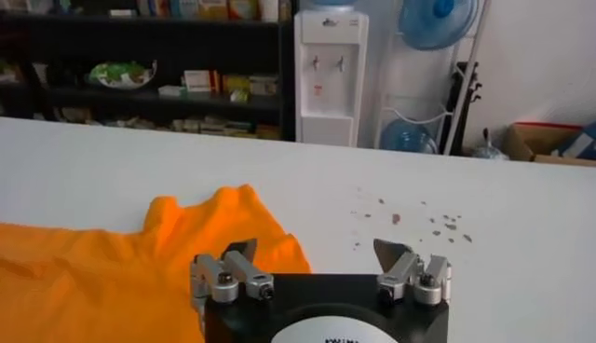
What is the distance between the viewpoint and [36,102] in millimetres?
1637

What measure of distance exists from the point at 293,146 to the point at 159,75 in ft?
5.578

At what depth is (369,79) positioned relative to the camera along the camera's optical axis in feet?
5.218

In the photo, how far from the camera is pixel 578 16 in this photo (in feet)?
4.524

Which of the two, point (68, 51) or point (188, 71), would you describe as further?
point (68, 51)

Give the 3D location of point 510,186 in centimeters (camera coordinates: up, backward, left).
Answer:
(-1.7, -37.2, -25.7)

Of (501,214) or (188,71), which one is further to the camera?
(188,71)

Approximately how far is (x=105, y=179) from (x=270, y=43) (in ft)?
4.631

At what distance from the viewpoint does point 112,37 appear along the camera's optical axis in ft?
5.772

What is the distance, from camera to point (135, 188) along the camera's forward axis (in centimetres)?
37.5

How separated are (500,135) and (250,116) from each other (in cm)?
144.7

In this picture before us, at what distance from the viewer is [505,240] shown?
29.9cm

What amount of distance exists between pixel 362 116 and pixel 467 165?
130.1cm

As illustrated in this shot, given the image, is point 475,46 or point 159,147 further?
point 475,46

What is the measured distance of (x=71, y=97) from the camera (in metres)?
1.662

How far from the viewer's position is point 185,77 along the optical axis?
1686mm

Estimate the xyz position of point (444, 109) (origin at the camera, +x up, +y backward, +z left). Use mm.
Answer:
(336, -1617, -763)
